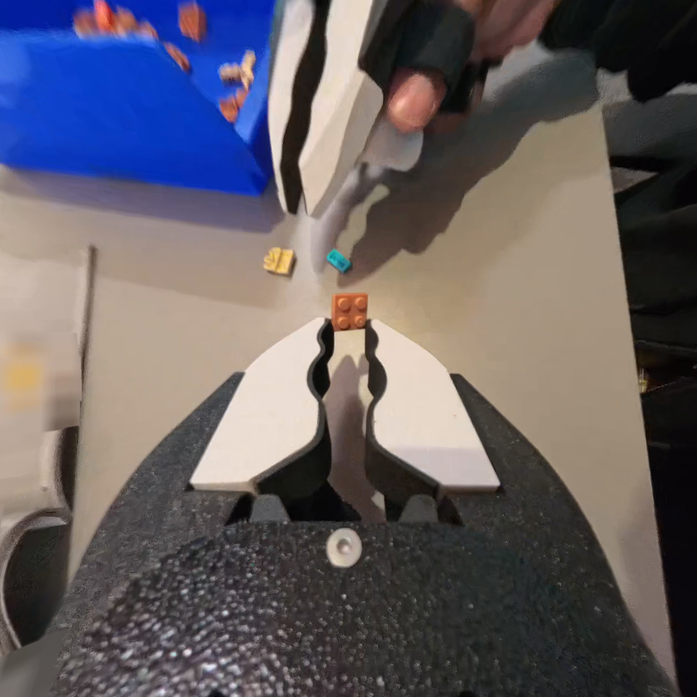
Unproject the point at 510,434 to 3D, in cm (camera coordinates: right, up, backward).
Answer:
(4.1, -2.2, -7.4)

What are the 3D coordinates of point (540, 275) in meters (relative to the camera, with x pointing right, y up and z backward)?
(0.114, 0.043, -0.173)

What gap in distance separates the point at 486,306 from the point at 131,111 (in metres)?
0.22

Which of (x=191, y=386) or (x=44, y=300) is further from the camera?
(x=44, y=300)

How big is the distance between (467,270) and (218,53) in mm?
299

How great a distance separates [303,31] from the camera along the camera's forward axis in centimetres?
12.9

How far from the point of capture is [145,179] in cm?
23.1

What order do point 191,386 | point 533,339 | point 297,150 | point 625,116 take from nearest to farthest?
1. point 297,150
2. point 533,339
3. point 191,386
4. point 625,116

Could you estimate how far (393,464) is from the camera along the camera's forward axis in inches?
2.63

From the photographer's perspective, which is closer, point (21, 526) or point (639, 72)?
point (21, 526)

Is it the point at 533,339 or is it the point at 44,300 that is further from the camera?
the point at 44,300

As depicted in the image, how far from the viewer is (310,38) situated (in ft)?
0.42

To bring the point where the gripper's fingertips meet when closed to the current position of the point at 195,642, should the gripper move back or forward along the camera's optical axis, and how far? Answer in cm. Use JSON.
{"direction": "back", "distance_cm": 10.3}

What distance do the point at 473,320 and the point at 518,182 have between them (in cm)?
10.0

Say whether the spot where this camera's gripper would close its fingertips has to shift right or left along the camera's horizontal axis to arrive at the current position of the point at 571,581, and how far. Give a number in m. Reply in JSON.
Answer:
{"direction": "right", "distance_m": 0.038}

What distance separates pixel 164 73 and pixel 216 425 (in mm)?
157

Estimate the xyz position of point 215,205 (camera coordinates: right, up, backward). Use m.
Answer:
(-0.101, 0.108, -0.222)

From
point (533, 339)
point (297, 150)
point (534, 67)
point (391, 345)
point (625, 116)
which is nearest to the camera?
point (391, 345)

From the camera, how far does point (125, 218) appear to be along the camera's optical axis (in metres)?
0.23

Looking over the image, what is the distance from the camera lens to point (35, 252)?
23.7 cm

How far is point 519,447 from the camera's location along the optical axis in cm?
7.1

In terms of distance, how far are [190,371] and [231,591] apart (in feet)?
0.56

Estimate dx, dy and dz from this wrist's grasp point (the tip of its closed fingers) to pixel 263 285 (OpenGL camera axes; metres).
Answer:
(-0.057, 0.032, -0.056)

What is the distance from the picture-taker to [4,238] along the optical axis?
24.6 centimetres

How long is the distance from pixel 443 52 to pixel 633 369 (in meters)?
0.17

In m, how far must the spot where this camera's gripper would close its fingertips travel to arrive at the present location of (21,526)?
0.20

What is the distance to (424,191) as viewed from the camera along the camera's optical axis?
19.9cm
